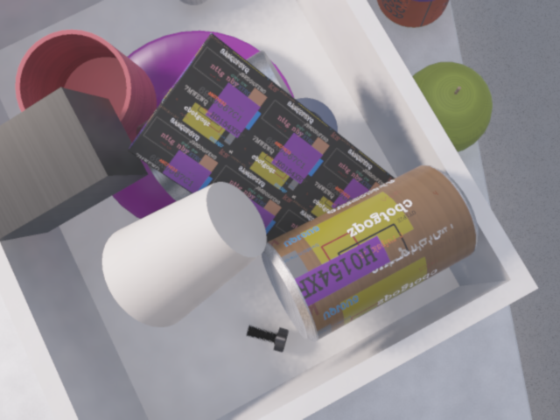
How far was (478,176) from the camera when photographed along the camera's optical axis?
1.576 feet

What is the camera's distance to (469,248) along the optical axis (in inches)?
13.32

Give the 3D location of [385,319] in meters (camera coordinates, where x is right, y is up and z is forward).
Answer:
(0.087, -0.091, 0.461)

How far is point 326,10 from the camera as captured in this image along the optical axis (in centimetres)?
43.6

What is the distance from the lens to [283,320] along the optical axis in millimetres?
464

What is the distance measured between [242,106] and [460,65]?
0.19 metres

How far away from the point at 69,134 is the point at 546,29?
1320 millimetres

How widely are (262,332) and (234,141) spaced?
17.1 centimetres

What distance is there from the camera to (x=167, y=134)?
1.144 ft

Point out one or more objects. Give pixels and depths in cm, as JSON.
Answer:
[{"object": "can", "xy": [370, 250], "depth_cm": 31.6}, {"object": "box", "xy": [252, 143], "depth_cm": 35.9}, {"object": "bolt", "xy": [269, 336], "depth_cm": 45.0}, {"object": "block", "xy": [47, 164], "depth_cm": 33.7}]

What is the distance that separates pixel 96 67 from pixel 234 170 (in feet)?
0.60

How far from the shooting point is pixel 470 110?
16.62 inches

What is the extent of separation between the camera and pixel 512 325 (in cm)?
45.9

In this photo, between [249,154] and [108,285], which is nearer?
[108,285]

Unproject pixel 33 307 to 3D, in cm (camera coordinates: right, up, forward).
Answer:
(-15.7, -6.2, 36.3)

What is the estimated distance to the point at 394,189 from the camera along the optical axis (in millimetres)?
338

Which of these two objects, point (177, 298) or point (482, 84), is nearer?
point (177, 298)

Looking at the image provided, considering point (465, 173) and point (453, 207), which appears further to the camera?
point (465, 173)
